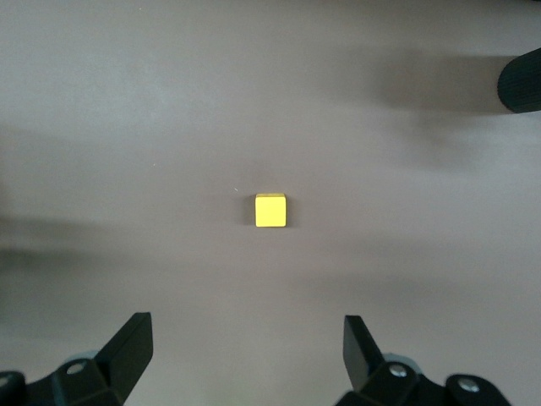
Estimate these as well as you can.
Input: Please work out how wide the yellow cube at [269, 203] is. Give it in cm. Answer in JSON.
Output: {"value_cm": 5.0}
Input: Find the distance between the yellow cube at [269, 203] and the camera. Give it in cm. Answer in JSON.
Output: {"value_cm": 53.7}
